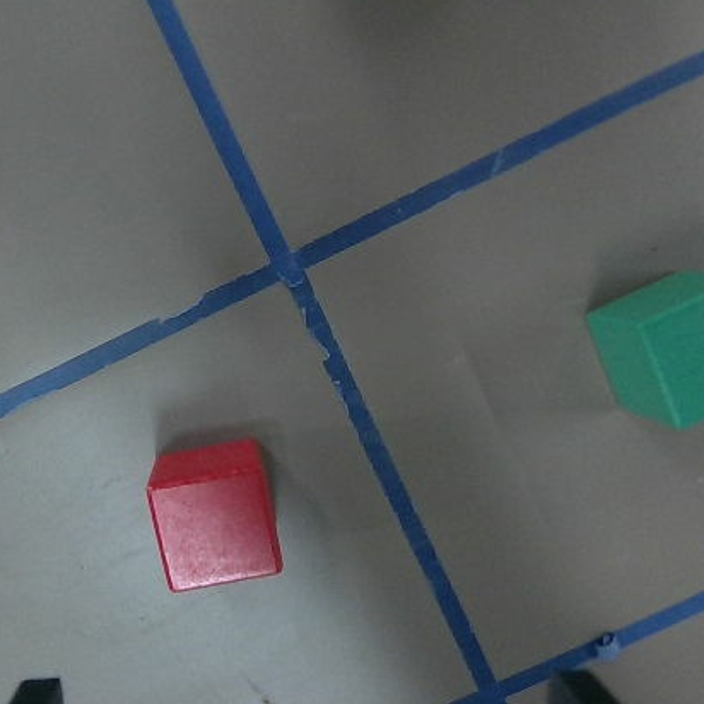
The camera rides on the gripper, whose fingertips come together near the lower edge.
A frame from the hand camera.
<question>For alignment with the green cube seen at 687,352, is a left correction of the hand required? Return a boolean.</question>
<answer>False</answer>
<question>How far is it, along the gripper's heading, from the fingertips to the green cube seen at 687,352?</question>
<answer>166 mm.</answer>
